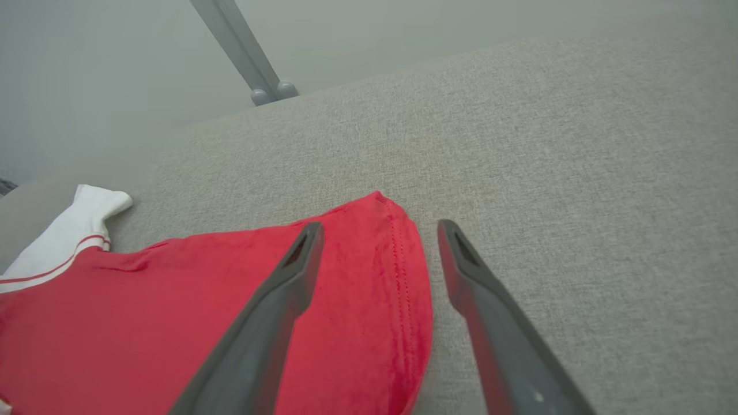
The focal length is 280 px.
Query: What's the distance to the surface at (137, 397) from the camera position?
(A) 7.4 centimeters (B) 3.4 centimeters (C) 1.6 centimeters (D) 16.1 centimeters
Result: (D) 16.1 centimeters
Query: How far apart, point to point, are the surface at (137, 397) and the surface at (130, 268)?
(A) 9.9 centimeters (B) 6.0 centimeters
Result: (A) 9.9 centimeters
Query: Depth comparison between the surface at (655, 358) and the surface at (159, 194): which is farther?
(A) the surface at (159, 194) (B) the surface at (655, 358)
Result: (A) the surface at (159, 194)
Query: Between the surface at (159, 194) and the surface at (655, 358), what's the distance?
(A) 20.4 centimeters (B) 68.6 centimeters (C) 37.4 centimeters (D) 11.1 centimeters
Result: (C) 37.4 centimeters
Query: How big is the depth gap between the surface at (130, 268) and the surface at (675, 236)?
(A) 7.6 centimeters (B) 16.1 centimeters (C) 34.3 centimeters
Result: (A) 7.6 centimeters
